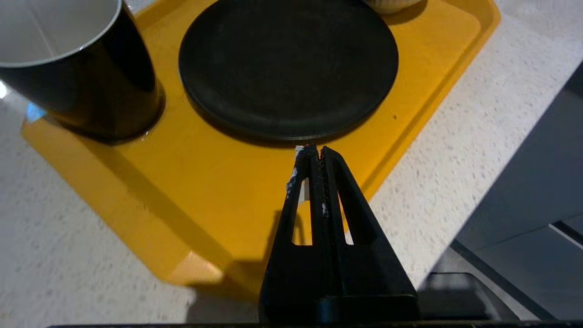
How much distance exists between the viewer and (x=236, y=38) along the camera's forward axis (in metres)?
0.293

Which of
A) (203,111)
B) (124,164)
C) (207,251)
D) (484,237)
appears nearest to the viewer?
(207,251)

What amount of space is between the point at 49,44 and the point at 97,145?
81 millimetres

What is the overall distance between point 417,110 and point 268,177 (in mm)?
151

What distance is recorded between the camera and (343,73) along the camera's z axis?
0.901ft

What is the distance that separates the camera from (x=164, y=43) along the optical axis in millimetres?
307

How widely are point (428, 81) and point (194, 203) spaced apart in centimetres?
24.6

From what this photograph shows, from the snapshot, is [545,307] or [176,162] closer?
[176,162]

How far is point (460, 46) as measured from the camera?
1.018 ft

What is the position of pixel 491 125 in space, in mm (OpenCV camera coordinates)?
(182, -39, 268)

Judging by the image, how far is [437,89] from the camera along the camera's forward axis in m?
0.279

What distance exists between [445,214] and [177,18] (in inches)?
13.01

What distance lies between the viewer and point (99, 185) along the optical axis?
0.215 metres

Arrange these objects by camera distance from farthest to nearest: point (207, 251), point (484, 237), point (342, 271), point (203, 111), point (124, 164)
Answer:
1. point (484, 237)
2. point (203, 111)
3. point (124, 164)
4. point (207, 251)
5. point (342, 271)

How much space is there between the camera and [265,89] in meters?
0.265

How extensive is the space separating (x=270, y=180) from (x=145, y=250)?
10.3 cm

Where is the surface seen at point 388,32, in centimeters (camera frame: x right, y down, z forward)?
(9.7, -13.7, 29.6)

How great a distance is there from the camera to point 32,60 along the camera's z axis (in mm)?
212

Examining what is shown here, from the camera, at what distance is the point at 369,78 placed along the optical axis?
0.270 m

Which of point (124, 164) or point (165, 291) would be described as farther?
point (124, 164)

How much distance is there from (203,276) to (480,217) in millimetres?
873

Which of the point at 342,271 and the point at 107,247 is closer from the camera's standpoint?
the point at 342,271

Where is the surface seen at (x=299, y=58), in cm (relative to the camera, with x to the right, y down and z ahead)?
(0.7, -10.5, 28.3)
